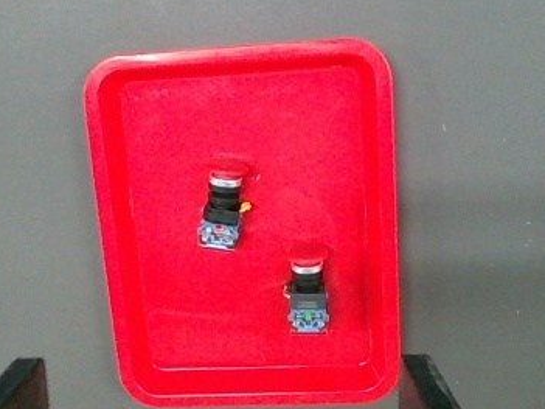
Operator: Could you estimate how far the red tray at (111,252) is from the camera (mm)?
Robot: 555
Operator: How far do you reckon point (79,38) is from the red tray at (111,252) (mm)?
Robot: 196
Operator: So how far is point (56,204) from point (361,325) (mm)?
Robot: 311
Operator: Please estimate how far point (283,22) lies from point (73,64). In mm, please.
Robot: 193
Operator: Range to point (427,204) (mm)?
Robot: 547
